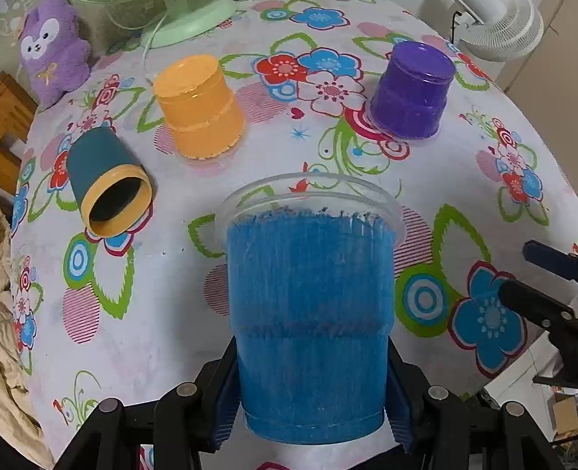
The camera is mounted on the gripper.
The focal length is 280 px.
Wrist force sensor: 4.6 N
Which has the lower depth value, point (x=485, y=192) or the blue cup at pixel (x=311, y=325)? the blue cup at pixel (x=311, y=325)
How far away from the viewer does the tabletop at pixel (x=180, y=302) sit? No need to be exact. 196 mm
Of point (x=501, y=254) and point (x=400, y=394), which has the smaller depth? point (x=400, y=394)
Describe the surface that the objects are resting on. They are on a table covered with a white cloth that has a colorful floral print.
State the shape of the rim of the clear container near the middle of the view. Round.
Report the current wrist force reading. 4.6 N
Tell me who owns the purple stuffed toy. Can't tell from the photo.
